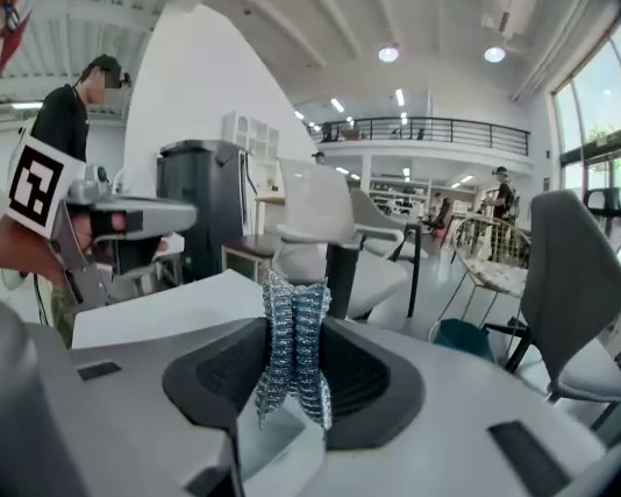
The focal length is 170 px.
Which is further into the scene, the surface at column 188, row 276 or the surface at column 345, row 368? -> the surface at column 188, row 276
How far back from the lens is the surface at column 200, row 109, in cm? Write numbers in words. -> one hundred sixty-two centimetres
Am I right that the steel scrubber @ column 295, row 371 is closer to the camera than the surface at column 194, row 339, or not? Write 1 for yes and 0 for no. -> 0
